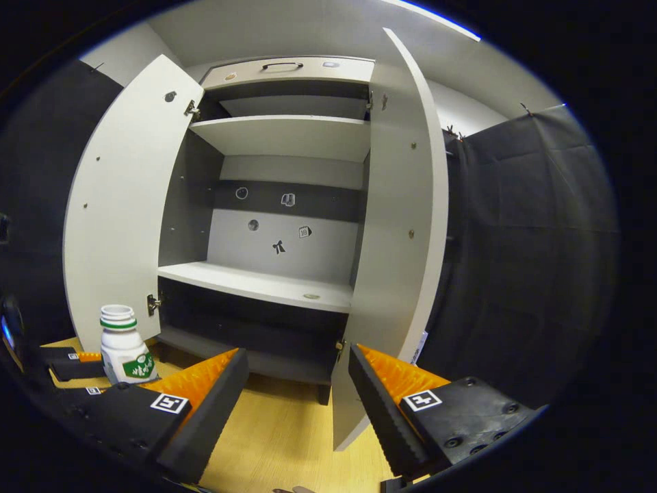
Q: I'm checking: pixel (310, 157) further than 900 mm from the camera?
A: no
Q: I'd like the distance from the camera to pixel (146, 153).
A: ~293 mm
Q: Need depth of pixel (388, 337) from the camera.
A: ~195 mm
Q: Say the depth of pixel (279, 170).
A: ~636 mm
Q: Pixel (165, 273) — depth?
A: ~394 mm
